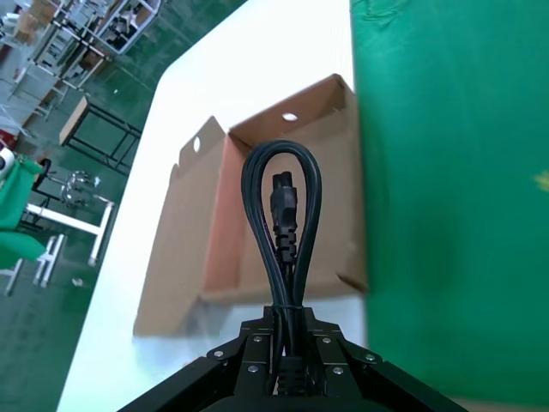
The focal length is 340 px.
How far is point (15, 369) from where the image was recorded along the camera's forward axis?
3.04 metres

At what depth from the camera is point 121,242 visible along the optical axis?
2.295 feet

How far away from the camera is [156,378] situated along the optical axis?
1.497 feet

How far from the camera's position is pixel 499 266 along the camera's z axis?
25.4cm

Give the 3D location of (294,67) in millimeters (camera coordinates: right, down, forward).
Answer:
(36, -219, 539)

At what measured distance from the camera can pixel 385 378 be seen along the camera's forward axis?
10.1cm

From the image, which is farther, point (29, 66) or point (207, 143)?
point (29, 66)

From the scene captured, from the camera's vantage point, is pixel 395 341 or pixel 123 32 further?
pixel 123 32

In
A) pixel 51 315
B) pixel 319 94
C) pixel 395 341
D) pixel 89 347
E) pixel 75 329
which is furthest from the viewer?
pixel 51 315

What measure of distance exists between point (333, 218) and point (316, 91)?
0.503 ft

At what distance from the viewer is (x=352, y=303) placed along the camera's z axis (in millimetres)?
316

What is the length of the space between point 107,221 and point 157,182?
2.49 metres

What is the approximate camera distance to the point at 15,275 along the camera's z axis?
13.699 ft

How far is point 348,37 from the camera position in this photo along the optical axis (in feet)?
1.58

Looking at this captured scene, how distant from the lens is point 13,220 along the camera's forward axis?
219.4 centimetres

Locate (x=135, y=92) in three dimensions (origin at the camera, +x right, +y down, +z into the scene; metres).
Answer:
(-1.594, -1.304, 3.916)

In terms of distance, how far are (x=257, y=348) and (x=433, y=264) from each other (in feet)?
0.73

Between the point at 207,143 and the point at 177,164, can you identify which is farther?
the point at 177,164

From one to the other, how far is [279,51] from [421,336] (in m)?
0.50

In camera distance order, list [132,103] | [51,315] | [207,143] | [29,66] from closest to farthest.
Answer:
1. [207,143]
2. [51,315]
3. [132,103]
4. [29,66]

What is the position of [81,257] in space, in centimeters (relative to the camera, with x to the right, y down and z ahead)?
(-172.2, 48.3, 302.2)

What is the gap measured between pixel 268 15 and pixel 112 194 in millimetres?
2928

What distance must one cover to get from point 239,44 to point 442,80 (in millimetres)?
479
